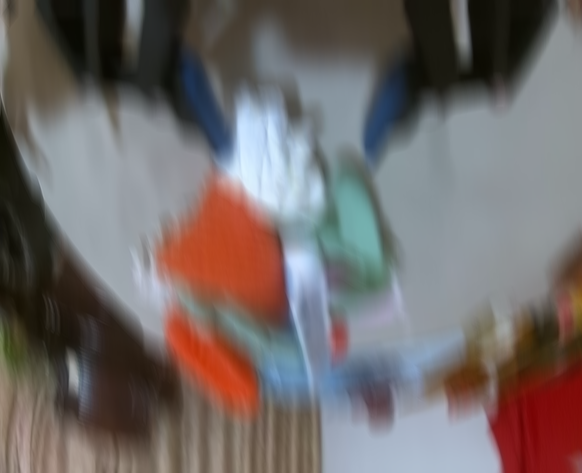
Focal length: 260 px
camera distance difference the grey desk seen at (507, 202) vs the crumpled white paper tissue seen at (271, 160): 0.07 metres
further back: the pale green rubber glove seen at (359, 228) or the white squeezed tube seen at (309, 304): the white squeezed tube
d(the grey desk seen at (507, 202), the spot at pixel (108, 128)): 0.33 metres
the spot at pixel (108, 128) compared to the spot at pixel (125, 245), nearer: the spot at pixel (108, 128)
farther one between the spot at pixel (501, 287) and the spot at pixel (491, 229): the spot at pixel (501, 287)
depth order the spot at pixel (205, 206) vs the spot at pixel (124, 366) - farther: the spot at pixel (124, 366)
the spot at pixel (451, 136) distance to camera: 0.14 metres
